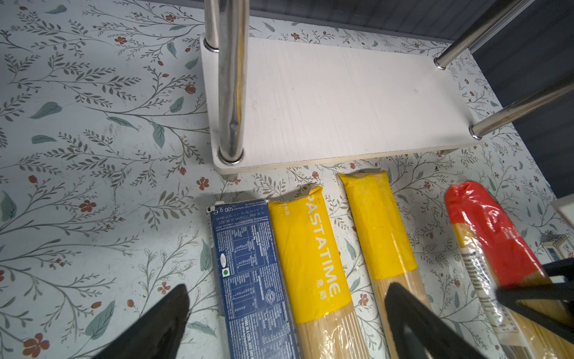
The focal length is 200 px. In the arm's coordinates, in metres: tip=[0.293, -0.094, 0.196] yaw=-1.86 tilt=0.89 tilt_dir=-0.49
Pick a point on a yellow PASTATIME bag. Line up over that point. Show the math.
Yellow PASTATIME bag: pixel (315, 279)
Spot straight below the gripper: (252, 281)
Gap right in the image ≈ 0.080 m
Gap up in the image ≈ 0.001 m
Image right, in the arm's axes = (cos(yaw), sin(yaw)) = (cos(-1.86), sin(-1.86)) = (-0.285, -0.958)
Image up, in the arm's axes = (-sin(yaw), cos(yaw)) = (0.958, -0.285)
Move = gap right × image right + gap up × image up = 0.080 × (-0.285, -0.958) + 0.001 × (0.958, -0.285) = (-0.022, -0.077) m
New position = tip + move = (0.293, -0.094) + (-0.022, -0.077) = (0.271, -0.171) m
Distance to move = √((-0.022)² + (-0.077)²) = 0.080 m
Lined up before moving (within 0.02 m)? 0.080 ≥ 0.02, so no
